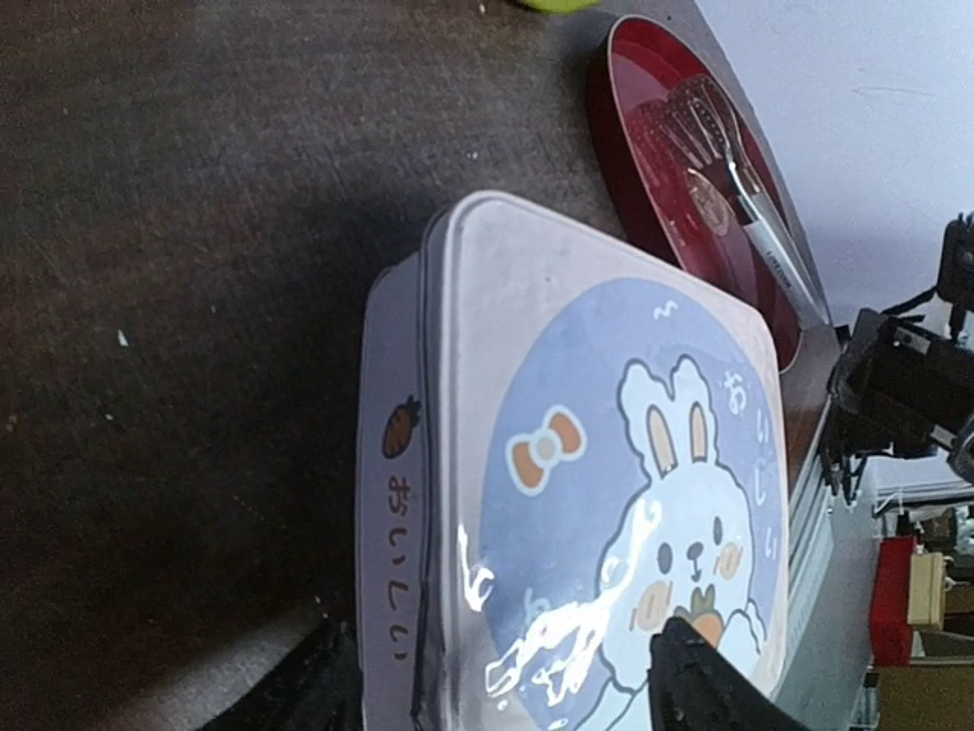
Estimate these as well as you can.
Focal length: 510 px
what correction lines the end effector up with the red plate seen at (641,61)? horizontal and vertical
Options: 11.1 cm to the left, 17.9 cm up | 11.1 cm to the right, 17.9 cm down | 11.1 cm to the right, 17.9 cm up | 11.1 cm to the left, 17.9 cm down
11.1 cm to the right, 17.9 cm up
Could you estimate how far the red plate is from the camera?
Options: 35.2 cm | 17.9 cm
35.2 cm
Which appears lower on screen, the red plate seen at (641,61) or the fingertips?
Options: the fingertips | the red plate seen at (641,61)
the fingertips
